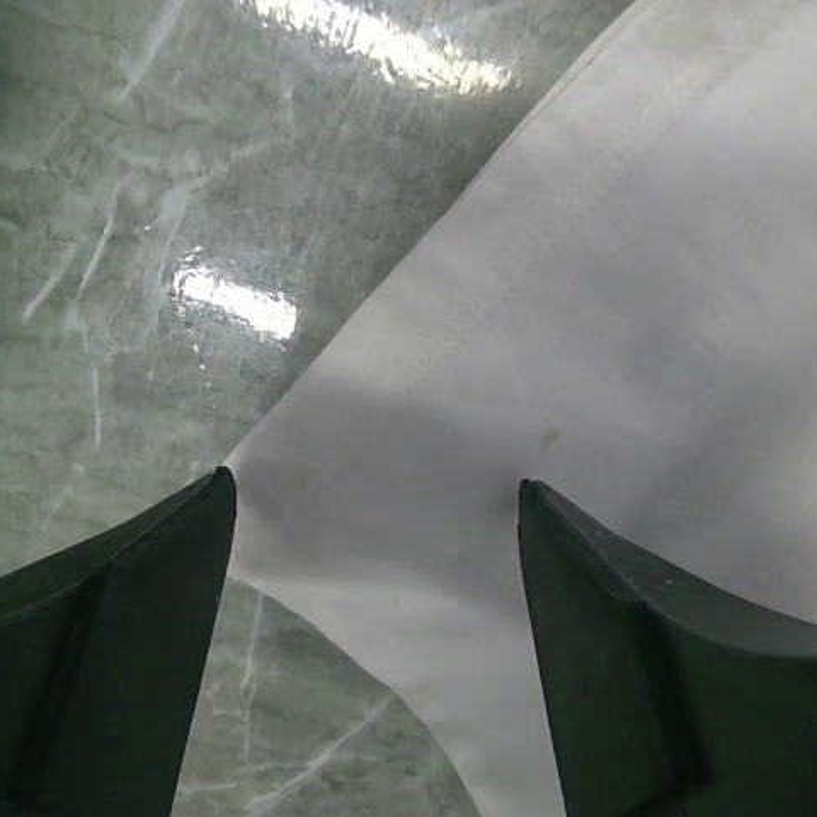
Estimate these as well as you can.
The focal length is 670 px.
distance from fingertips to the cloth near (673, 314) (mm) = 74
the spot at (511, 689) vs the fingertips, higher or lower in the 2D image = lower
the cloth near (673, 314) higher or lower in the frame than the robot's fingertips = higher
